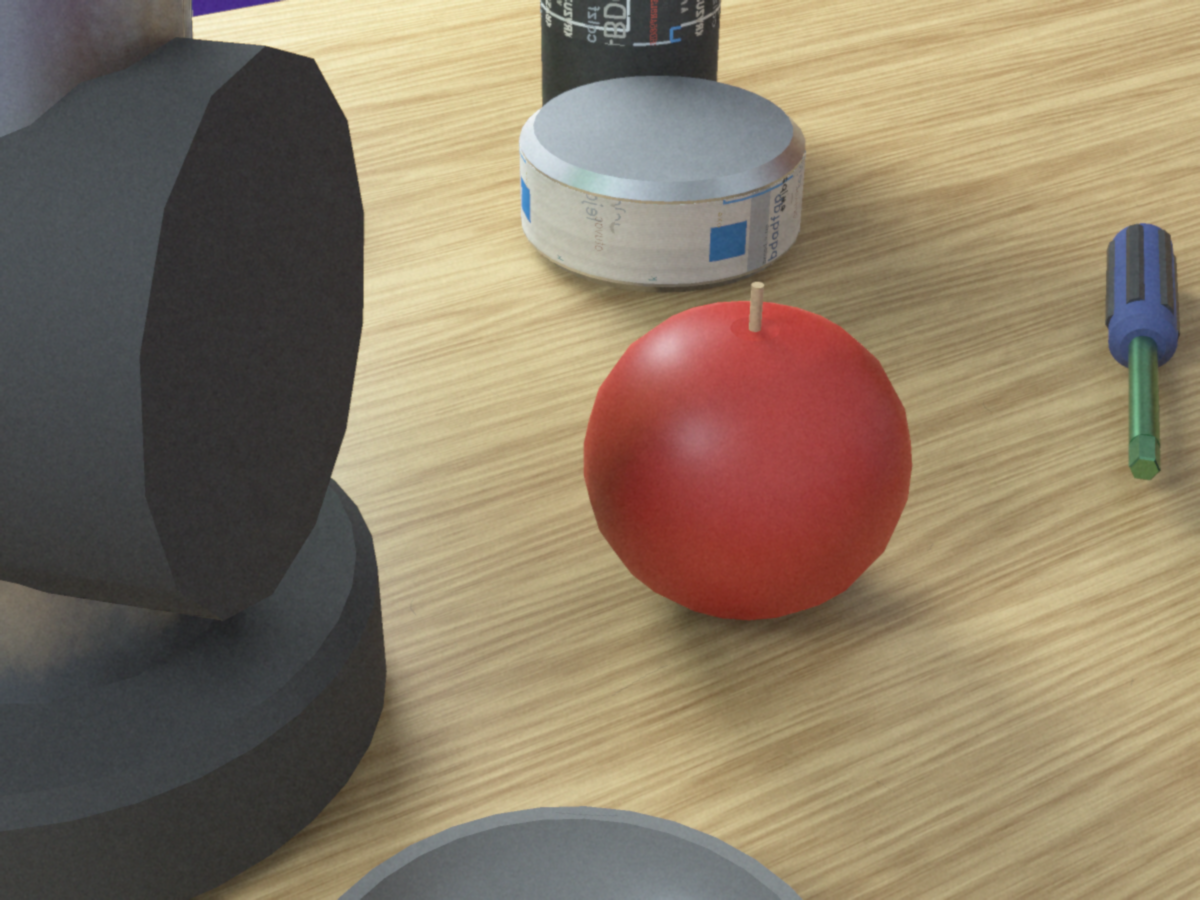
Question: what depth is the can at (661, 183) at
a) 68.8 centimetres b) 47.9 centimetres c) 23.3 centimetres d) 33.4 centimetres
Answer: b

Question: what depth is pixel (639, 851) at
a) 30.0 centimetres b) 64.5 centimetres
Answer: a

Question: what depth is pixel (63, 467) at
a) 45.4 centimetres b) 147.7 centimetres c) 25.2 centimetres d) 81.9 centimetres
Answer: c

